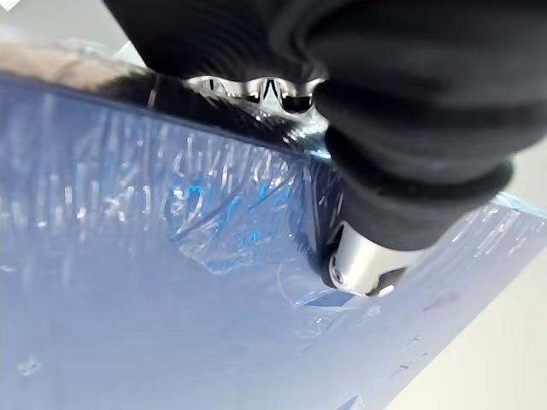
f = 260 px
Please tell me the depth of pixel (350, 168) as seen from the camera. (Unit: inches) approximately 2.9 in
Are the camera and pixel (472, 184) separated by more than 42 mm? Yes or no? yes
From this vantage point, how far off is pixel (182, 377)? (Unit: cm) approximately 13.3 cm
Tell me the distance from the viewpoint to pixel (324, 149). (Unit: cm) approximately 8.4 cm
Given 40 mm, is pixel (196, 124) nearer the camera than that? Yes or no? no
